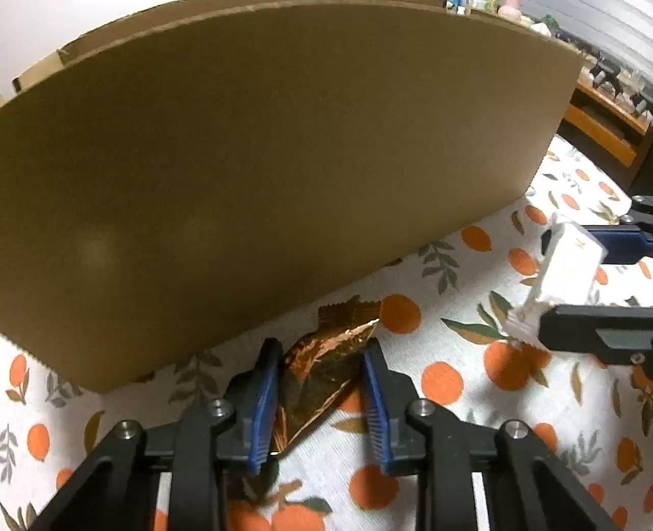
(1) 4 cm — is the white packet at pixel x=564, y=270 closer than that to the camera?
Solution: No
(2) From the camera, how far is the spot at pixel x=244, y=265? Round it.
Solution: The z-distance from the camera to the spot at pixel x=244, y=265 is 10 cm.
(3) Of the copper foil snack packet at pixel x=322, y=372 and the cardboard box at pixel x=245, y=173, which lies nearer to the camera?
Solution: Of the cardboard box at pixel x=245, y=173 and the copper foil snack packet at pixel x=322, y=372, the one nearer the lens is the cardboard box.
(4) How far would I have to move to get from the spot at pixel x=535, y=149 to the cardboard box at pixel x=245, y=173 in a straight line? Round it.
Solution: The distance of the spot at pixel x=535, y=149 from the cardboard box at pixel x=245, y=173 is about 18 cm.
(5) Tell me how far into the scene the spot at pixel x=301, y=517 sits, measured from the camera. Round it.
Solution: In camera coordinates, the spot at pixel x=301, y=517 has a depth of 9 cm.
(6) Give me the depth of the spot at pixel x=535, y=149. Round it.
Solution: From the viewpoint of this photo, the spot at pixel x=535, y=149 is 15 cm away.
